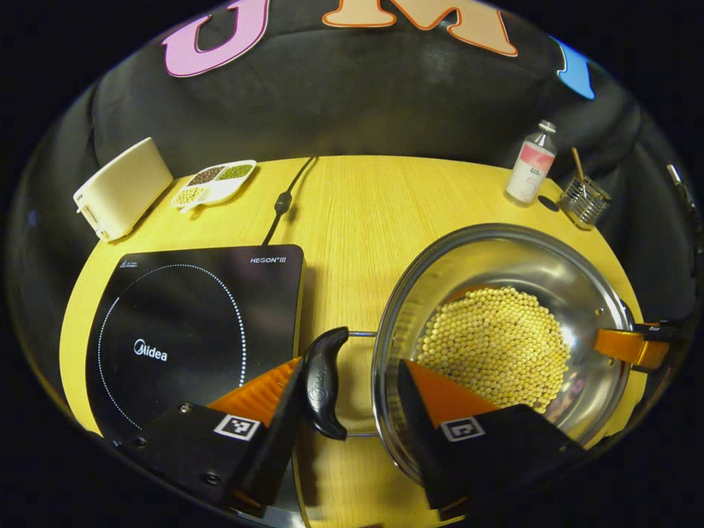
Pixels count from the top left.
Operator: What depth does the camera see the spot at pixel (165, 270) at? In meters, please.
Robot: 0.180
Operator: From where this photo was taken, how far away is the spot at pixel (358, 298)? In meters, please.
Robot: 0.216
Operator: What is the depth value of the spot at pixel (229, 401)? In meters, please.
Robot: 0.081
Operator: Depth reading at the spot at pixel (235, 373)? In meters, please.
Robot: 0.126
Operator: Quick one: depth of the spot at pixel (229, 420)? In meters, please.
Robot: 0.060
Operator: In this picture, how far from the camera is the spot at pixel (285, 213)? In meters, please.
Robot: 0.303
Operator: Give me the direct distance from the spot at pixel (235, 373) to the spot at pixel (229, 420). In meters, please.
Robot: 0.074
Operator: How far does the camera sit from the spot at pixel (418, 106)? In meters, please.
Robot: 0.330
